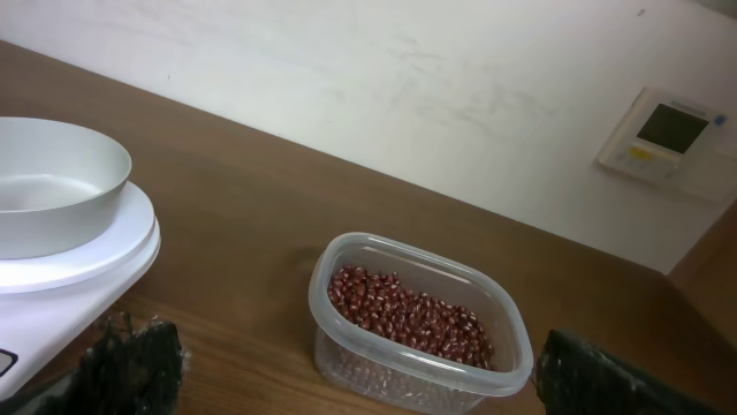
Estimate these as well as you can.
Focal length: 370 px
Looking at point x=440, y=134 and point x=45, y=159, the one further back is point x=440, y=134.
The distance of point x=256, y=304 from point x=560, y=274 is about 43.0 centimetres.
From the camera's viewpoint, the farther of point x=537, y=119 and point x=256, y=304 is point x=537, y=119.
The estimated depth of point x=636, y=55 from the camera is 51.3 centimetres.
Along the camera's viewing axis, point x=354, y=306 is 26.8 centimetres out.
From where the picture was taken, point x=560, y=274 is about 53.1 centimetres away.
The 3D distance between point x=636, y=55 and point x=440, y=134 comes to 28.5 centimetres.
